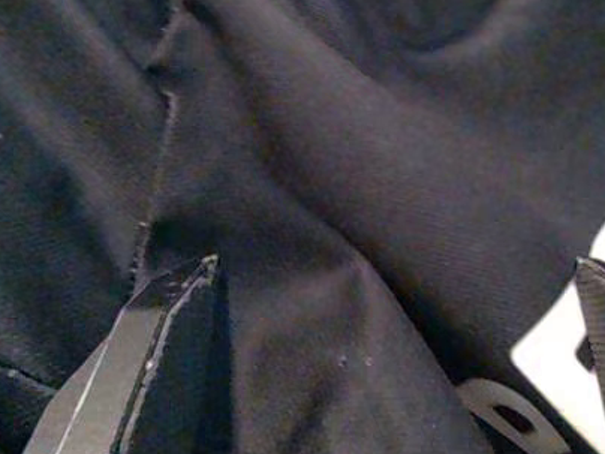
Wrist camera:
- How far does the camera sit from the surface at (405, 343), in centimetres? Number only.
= 10.3
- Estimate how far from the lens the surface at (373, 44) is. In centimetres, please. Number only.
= 13.4
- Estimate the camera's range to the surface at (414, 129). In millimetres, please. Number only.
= 121
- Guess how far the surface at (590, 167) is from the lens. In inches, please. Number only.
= 5.2
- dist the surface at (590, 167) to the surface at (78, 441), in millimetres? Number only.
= 116
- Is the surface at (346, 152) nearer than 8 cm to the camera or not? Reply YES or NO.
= NO
